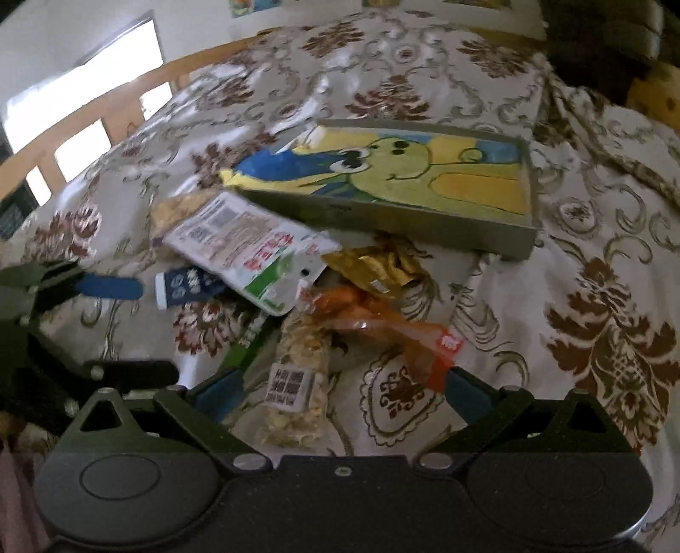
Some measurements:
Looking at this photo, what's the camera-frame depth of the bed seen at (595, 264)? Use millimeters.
244 mm.

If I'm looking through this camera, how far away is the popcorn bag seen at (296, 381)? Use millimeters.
189 mm.

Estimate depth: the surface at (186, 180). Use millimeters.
393 mm.

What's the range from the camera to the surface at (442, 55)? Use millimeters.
535 mm.

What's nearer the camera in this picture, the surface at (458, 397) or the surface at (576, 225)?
The surface at (458, 397).

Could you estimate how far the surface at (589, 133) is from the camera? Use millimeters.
373 mm.

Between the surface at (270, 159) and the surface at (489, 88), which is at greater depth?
The surface at (489, 88).

